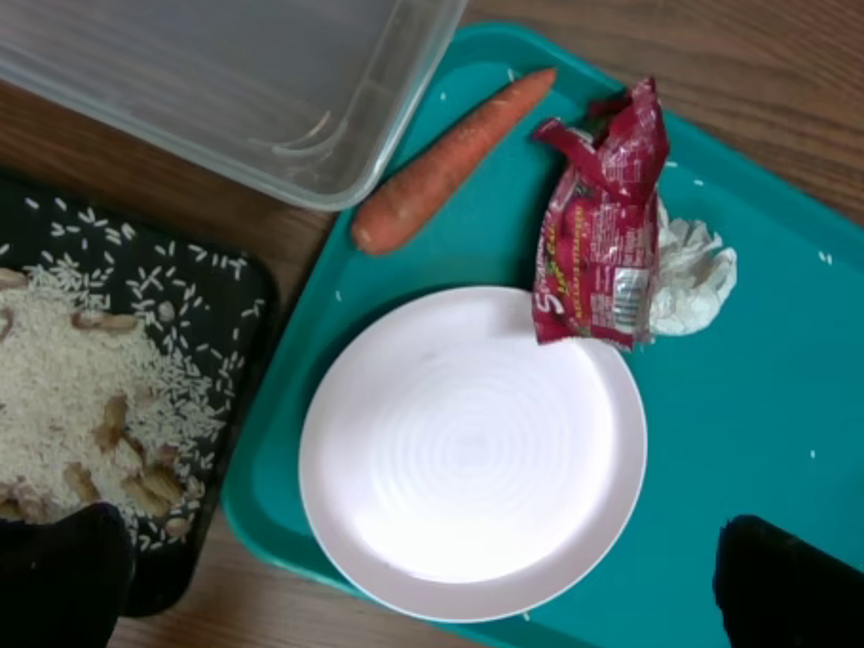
<question>Do the gripper's fingertips sit within 10 centimeters of the plate at (475, 436), measured in a straight line? Write 1 for yes and 0 for no.</question>
<answer>0</answer>
<question>In the wrist camera's frame, what's the left/right, up/down and forward/back translation from the red wrapper at (599, 249) to the plate at (475, 436)?</question>
<answer>Left by 5.9 centimeters / down by 9.8 centimeters / forward by 3.0 centimeters.</answer>
